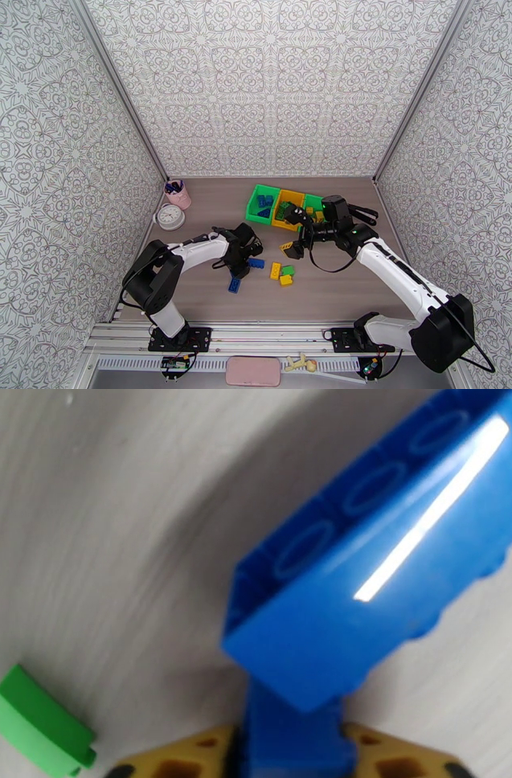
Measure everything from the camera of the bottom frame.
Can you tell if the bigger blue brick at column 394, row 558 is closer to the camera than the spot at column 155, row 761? Yes.
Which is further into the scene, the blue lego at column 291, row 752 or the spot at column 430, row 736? The spot at column 430, row 736.
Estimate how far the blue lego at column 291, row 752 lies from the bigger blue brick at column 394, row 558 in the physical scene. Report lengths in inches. 1.6 inches.
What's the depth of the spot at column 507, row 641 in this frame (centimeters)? 8.1 centimeters.
